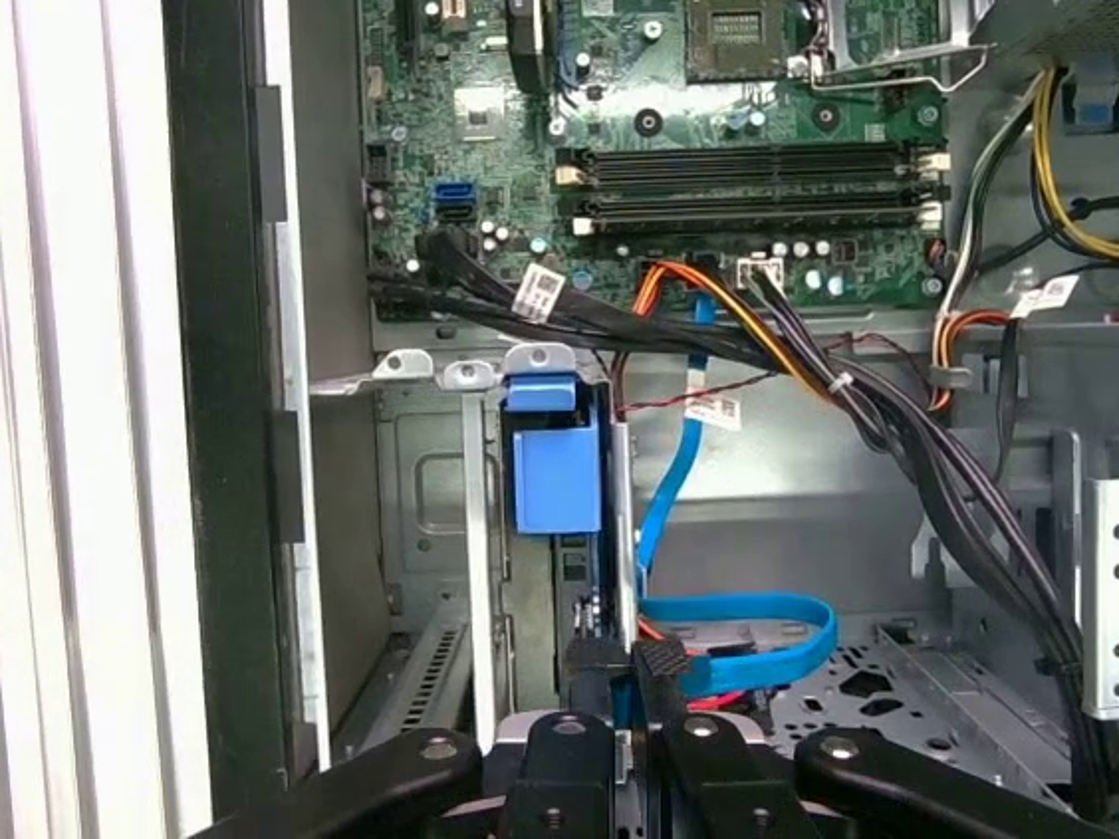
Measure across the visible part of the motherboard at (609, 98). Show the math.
Physical size ~ 24.5 cm
Edge pixels: (364, 98), (941, 98)
Size in pixels = 941 - 364 = 577 px
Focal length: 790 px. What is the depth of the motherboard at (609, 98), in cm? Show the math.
Depth = focal length * physical size / size in pixels = 790 * 24.5 / 577 = 33.5 cm
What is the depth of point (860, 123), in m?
0.334
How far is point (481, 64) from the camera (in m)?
0.334
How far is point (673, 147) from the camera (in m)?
0.334
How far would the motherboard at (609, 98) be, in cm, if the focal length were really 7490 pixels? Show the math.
Depth = focal length * physical size / size in pixels = 7490 * 24.5 / 577 = 318.0 cm
